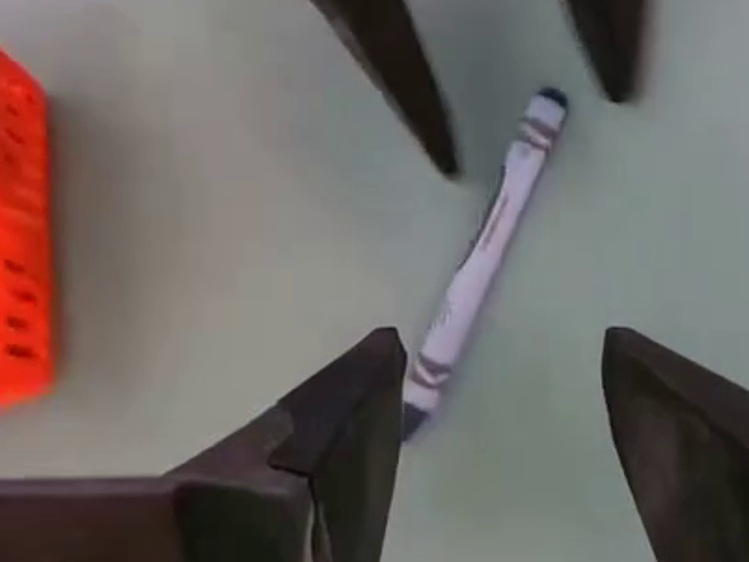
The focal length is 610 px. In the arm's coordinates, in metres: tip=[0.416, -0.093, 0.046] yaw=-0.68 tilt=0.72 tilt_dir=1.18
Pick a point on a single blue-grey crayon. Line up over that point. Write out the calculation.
Single blue-grey crayon: at (481, 265)
Where the gripper would land: (525, 379)
Error right in the image: about -0.009 m
Error up in the image: about 0.027 m
Image right, in the arm's axes = (cos(yaw), sin(yaw)) = (cos(-0.68), sin(-0.68)) = (0.778, -0.629)
Image up, in the arm's axes = (-sin(yaw), cos(yaw)) = (0.629, 0.778)
Move = error right * image right + error up * image up = -0.009 * (0.778, -0.629) + 0.027 * (0.629, 0.778) = (0.010, 0.027) m
Target = tip + move = (0.416, -0.093) + (0.010, 0.027) = (0.426, -0.066) m
Length of the move = sqrt(0.010^2 + 0.027^2) = 0.029 m
Lined up before moving (within 0.02 m)? 0.029 >= 0.02, so no
